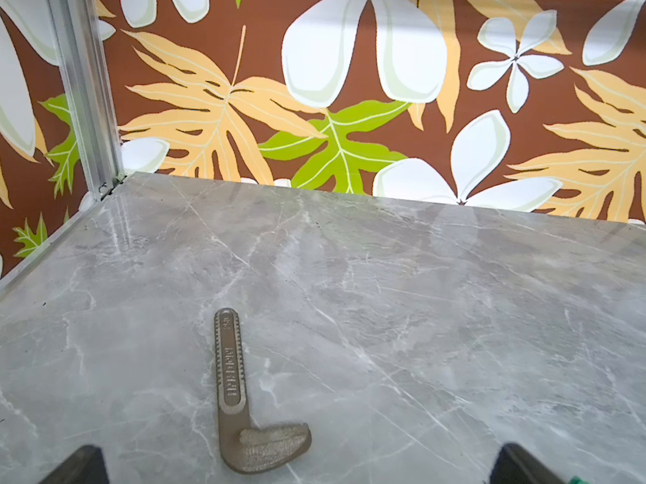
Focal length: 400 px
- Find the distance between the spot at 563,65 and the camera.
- Around 45.1cm.
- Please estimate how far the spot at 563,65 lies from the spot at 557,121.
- Around 5.8cm.
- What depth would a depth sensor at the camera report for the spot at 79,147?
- Around 47.8cm.
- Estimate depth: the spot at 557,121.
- Around 48.1cm.
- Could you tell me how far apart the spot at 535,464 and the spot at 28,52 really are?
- Around 50.6cm.
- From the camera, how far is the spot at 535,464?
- Around 8.8cm.
